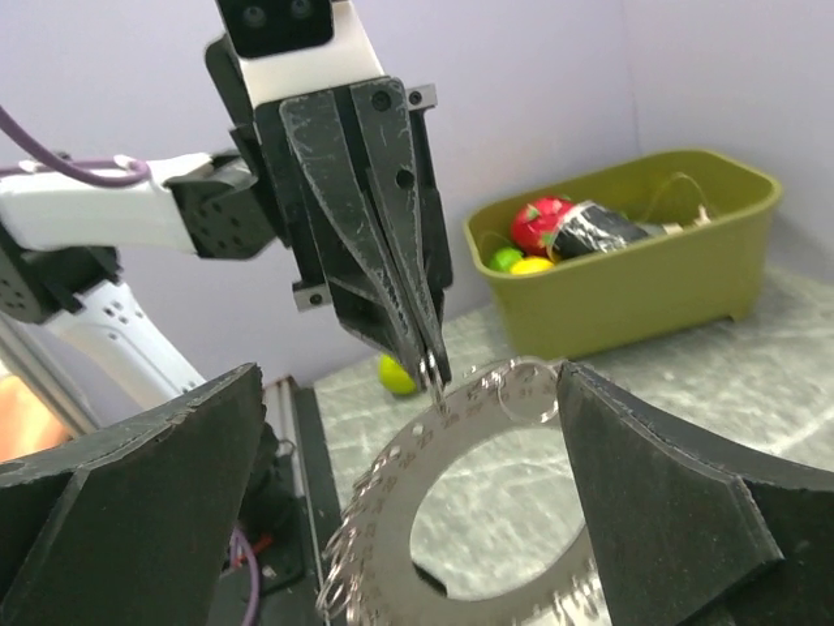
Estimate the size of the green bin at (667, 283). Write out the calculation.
Physical size: about 33.6 cm
Opposite edges: (491, 285), (771, 219)
Apparent size = sqrt((771 - 491)^2 + (285 - 219)^2) = 288 px
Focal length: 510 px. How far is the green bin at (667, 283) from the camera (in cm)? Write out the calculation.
Distance = focal length * physical size / apparent size = 510 * 33.6 / 288 = 59.5 cm
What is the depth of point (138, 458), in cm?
8.5
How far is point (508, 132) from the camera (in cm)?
82.5
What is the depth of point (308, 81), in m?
0.21
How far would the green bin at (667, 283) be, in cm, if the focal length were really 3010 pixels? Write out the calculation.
Distance = focal length * physical size / apparent size = 3010 * 33.6 / 288 = 351.2 cm
